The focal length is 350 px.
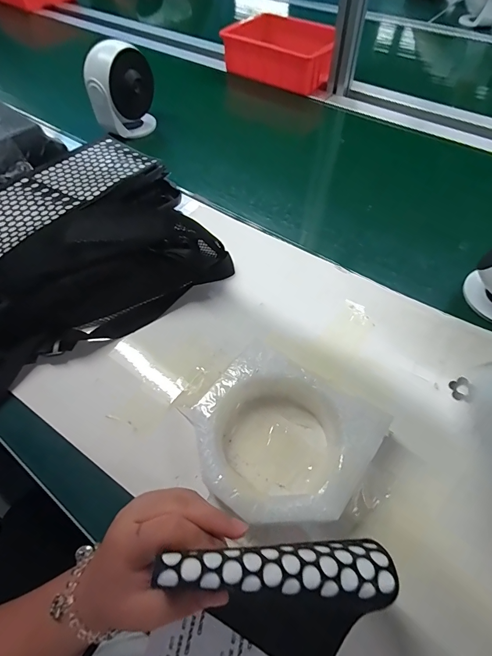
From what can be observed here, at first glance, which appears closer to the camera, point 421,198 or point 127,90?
point 127,90

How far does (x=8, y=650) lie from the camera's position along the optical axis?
25.3 cm

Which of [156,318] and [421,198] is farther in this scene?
[421,198]

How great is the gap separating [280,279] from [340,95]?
21.28 inches

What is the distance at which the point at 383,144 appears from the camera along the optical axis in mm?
821

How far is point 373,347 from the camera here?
38.4cm

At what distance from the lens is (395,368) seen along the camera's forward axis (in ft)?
1.188

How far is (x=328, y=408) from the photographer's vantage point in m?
0.314

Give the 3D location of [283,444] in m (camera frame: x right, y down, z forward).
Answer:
(0.036, 0.110, 0.328)

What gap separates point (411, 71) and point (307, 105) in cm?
81.4

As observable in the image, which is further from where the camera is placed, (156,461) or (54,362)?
(54,362)

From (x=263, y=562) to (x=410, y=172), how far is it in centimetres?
91.6

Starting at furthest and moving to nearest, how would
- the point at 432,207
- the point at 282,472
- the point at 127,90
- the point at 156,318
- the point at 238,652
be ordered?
the point at 432,207 > the point at 127,90 > the point at 156,318 > the point at 282,472 > the point at 238,652

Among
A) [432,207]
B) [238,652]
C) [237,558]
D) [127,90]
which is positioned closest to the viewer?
[237,558]

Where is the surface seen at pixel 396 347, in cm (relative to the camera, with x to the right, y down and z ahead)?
(16.4, 2.1, 38.0)

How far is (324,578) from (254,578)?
3.9cm

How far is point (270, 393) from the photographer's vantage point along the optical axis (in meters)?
0.328

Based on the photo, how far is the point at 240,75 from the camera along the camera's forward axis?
30.89 inches

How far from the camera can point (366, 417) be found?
0.298 metres

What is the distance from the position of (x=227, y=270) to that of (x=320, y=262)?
0.123 m

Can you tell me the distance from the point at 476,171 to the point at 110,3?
128.1cm

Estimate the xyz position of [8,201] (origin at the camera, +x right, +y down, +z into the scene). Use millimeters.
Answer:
(-311, -166, 457)

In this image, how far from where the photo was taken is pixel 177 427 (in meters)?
0.335
